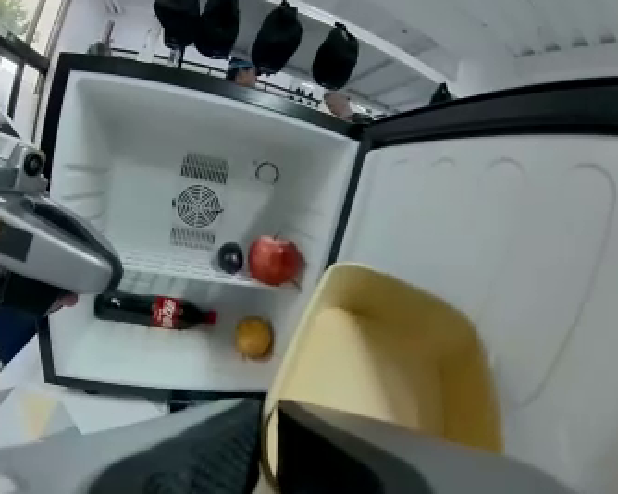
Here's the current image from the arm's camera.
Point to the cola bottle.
<161, 313>

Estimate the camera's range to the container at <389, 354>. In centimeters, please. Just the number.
19.1

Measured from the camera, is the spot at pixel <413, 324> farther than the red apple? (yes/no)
no

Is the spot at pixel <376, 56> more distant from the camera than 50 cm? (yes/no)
yes

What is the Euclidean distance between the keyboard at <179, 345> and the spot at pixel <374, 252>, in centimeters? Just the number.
not in frame

